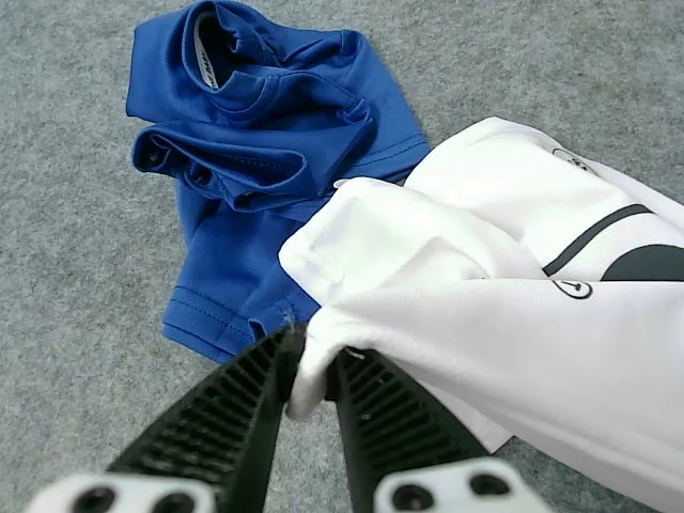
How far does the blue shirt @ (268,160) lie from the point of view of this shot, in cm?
22.3 cm.
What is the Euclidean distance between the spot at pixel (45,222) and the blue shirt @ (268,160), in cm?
My estimate is 18.5 cm.
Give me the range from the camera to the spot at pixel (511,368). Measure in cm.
Roughly 12.8 cm.
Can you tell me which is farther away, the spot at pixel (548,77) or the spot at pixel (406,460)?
I'd go with the spot at pixel (548,77).
